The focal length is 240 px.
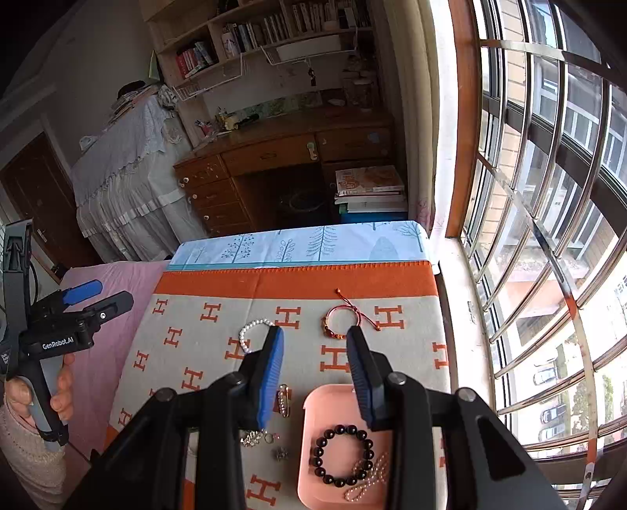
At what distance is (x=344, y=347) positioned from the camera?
0.361 m

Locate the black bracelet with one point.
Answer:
(342, 455)

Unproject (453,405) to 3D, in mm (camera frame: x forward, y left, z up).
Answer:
(64, -49, -48)

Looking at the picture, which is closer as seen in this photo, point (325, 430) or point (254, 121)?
point (325, 430)

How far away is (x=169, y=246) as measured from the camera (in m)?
1.520

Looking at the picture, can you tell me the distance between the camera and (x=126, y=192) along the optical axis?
3.863 ft

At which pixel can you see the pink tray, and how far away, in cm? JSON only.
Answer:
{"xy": [310, 471], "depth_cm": 23.7}

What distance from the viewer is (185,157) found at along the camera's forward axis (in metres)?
1.151

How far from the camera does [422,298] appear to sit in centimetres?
38.2

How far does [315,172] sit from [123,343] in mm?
1261

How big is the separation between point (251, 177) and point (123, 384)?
123.7 centimetres

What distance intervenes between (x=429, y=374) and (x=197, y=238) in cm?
160.9

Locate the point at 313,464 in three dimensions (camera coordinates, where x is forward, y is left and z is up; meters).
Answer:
(0.240, 0.001, -0.257)

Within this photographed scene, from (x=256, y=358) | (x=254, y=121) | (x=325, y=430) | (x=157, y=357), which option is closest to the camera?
(x=256, y=358)

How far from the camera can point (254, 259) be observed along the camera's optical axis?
0.538 metres

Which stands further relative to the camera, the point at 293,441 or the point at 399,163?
the point at 399,163

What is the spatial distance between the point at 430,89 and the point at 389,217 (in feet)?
1.659

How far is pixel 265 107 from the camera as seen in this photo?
51.02 inches

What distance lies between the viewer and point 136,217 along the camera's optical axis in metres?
1.315
